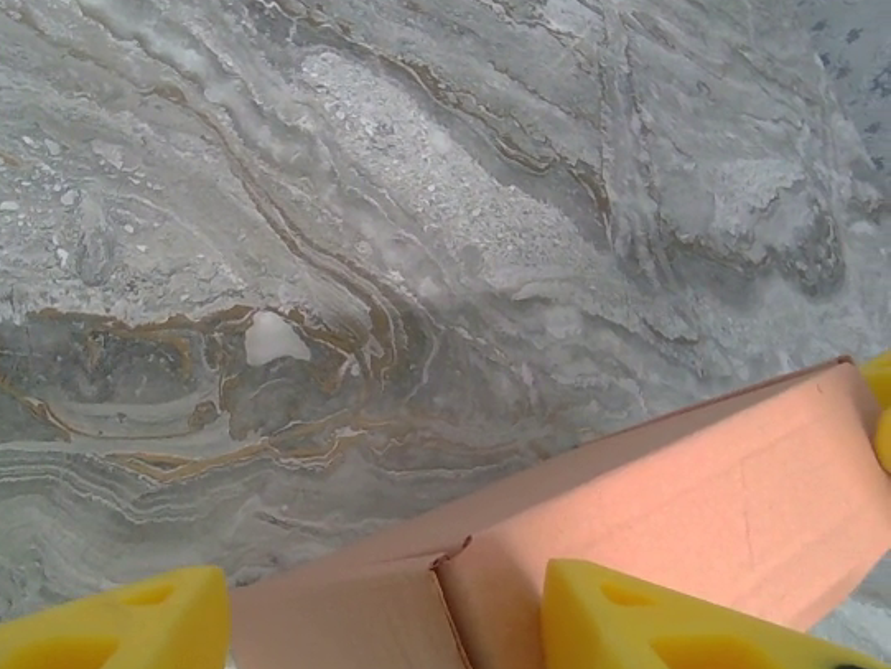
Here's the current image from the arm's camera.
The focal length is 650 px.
How far does the camera sit from the paper box located at (694, 490)? Use cm. Tell me briefly.

12.0 cm from the camera.

Should the end effector go left or right so it's aligned with the paper box located at (694, 490)? Tell me briefly.

That's right.

